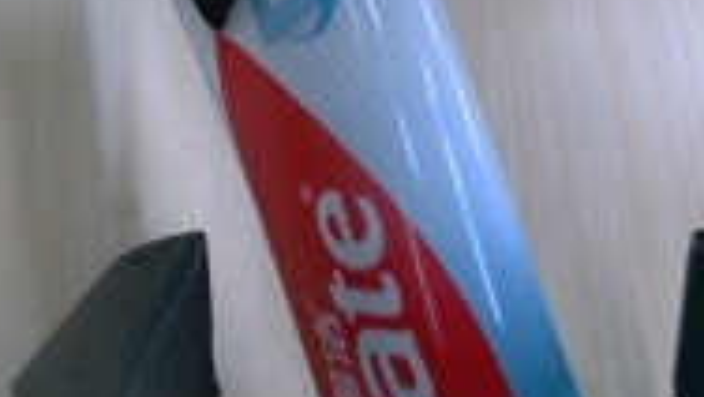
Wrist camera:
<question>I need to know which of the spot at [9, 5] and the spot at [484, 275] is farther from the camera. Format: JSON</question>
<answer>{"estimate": "spot at [9, 5]"}</answer>
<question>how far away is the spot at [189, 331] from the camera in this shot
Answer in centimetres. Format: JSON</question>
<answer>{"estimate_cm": 9.0}</answer>
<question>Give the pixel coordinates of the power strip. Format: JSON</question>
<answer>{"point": null}</answer>
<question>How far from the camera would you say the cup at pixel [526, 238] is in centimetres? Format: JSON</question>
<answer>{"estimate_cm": null}</answer>
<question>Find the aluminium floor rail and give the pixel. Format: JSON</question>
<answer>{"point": null}</answer>
